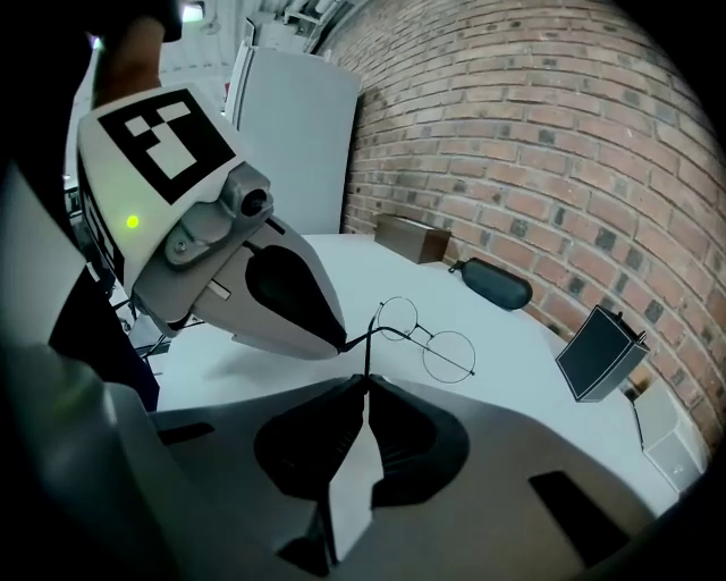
<question>what's the real distance the surface at (449, 379) to the surface at (404, 350)
1. 6 cm
2. 12 cm</question>
<answer>1. 6 cm</answer>
<question>I need to know which of the surface at (378, 157) and the surface at (254, 253) is farther from the camera.
1. the surface at (254, 253)
2. the surface at (378, 157)</question>
<answer>2. the surface at (378, 157)</answer>
<question>which one is more distant the surface at (263, 238) or the surface at (449, 379)
1. the surface at (449, 379)
2. the surface at (263, 238)</question>
<answer>1. the surface at (449, 379)</answer>
<question>What is the distance between the camera and the surface at (244, 306)?
1. 25 cm
2. 14 cm
3. 5 cm
4. 9 cm</question>
<answer>4. 9 cm</answer>
<question>Camera-to-surface at (372, 359) range?
1. 18 cm
2. 30 cm</question>
<answer>1. 18 cm</answer>
